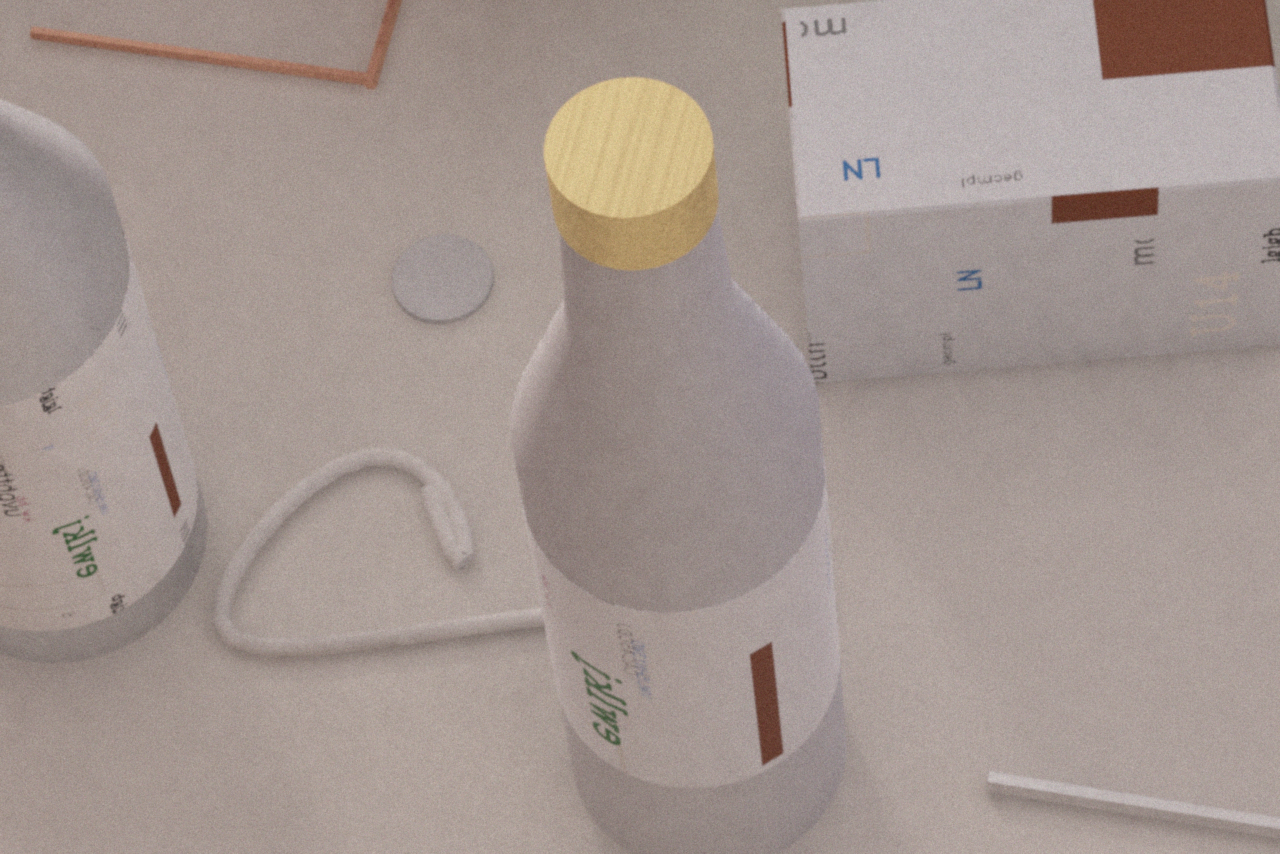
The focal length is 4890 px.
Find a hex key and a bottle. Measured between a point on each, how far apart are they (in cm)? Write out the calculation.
Hex key: pixel (239, 60), depth ≈ 116.2 cm
Bottle: pixel (675, 501), depth ≈ 92.0 cm
Offset in the image plane ≈ 14.3 cm
Depth offset = 116.2 − 92.0 = 24.2 cm
Distance = √(offset in the image plane² + depth offset²) = √(14.3² + 24.2²) = 28.1 cm
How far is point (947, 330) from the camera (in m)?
1.090
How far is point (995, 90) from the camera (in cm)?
106.2
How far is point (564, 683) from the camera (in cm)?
100.4
